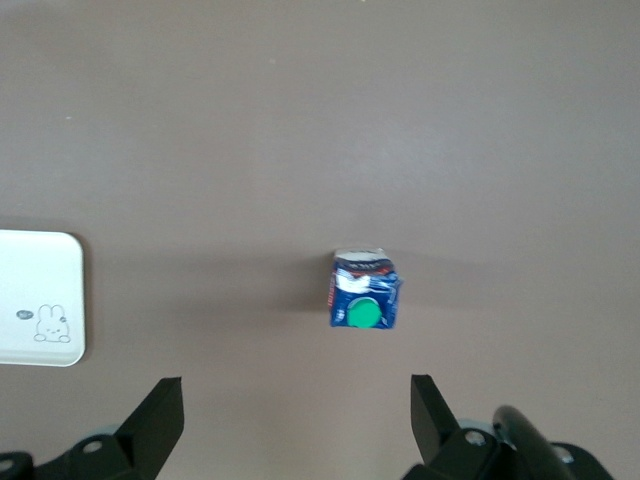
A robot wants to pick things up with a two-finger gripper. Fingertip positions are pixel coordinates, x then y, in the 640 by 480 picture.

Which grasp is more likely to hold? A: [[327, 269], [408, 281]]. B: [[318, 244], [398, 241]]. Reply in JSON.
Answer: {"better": "A", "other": "misses"}

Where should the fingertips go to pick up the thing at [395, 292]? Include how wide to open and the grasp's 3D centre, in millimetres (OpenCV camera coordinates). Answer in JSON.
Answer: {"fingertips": [[323, 293], [405, 296]], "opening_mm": 90, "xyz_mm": [46, 59, 428]}

